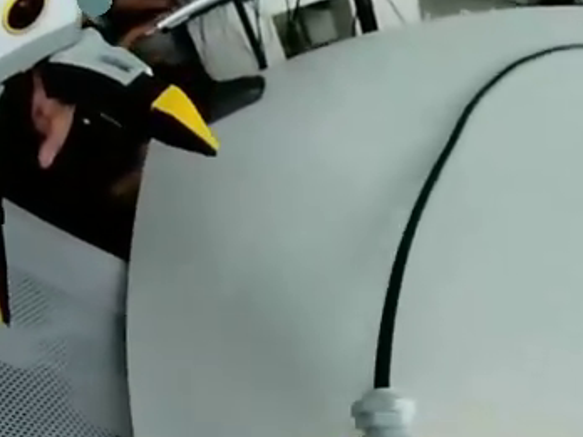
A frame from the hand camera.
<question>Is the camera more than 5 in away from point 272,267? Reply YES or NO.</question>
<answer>YES</answer>
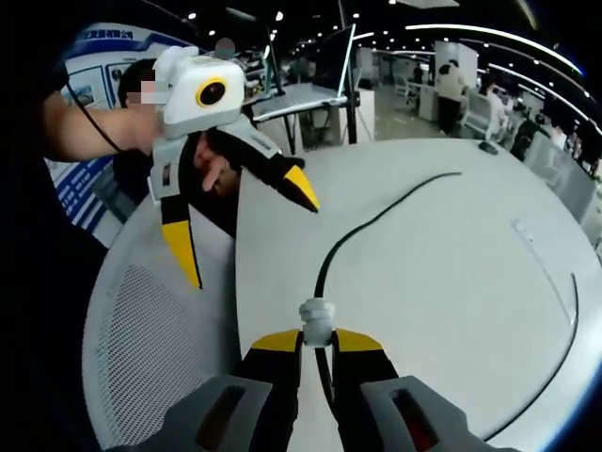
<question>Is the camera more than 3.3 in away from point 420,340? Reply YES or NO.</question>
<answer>YES</answer>
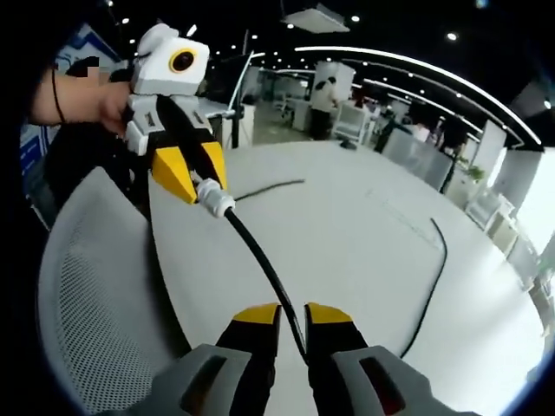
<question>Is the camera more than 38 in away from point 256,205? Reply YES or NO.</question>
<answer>NO</answer>
